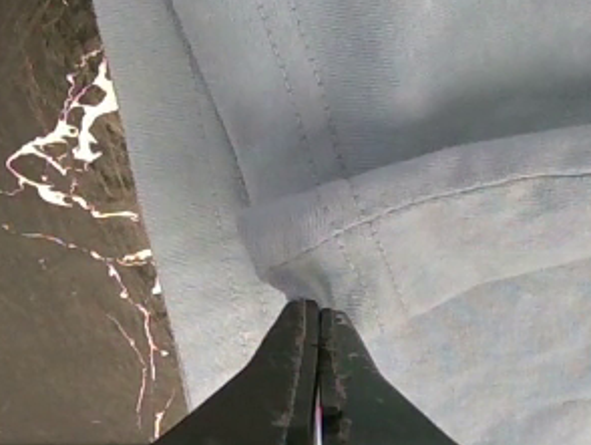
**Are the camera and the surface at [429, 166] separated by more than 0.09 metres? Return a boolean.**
true

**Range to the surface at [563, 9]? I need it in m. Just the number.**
0.162

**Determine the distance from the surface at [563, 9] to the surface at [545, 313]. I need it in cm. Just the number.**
7.5

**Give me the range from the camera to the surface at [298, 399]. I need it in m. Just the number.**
0.098

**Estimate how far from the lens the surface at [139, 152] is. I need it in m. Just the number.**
0.173

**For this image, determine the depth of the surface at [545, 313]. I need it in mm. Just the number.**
195

